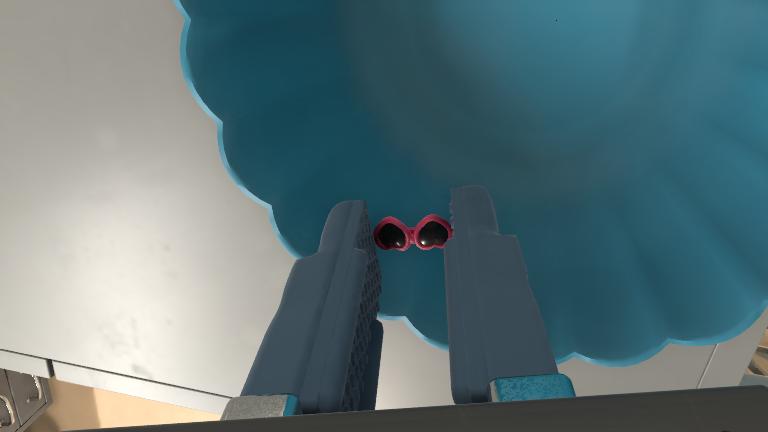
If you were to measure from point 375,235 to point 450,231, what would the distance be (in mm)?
22

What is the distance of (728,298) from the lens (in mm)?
174

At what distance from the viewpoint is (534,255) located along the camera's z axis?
0.215 meters

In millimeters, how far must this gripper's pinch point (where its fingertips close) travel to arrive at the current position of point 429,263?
58

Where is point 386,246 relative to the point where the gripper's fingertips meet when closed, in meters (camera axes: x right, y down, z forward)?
(-0.008, 0.003, -0.002)

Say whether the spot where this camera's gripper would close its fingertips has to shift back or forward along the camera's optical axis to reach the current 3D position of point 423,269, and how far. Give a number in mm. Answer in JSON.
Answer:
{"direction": "forward", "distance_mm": 52}

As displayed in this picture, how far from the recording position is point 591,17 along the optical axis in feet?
0.658

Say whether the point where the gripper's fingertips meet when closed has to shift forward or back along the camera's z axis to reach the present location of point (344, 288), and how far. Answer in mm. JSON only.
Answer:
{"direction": "back", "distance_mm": 43}

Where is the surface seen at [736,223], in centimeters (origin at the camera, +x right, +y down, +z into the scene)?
(12.5, 0.3, 18.3)

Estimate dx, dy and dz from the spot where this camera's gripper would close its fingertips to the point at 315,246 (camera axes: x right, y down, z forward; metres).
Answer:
(-0.035, 0.006, 0.038)

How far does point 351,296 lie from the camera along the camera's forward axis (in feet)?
0.355

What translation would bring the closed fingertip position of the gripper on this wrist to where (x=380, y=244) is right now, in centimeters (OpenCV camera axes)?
(-1.0, 0.3, -0.2)

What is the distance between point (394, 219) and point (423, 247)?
0.038ft

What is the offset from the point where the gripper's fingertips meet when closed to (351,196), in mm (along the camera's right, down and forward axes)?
(-22, -13, 56)

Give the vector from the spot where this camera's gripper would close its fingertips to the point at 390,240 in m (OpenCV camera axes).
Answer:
(-0.007, 0.002, -0.004)

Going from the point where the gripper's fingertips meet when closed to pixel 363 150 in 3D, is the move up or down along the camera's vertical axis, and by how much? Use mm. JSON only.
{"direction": "up", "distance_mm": 33}

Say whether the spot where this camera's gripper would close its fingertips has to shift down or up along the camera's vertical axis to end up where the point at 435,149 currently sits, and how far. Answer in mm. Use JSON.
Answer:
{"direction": "up", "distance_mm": 35}

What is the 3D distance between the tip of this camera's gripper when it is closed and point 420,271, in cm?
5.4

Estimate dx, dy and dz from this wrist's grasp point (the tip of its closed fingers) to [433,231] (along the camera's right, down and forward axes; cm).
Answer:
(0.5, -0.1, -0.7)
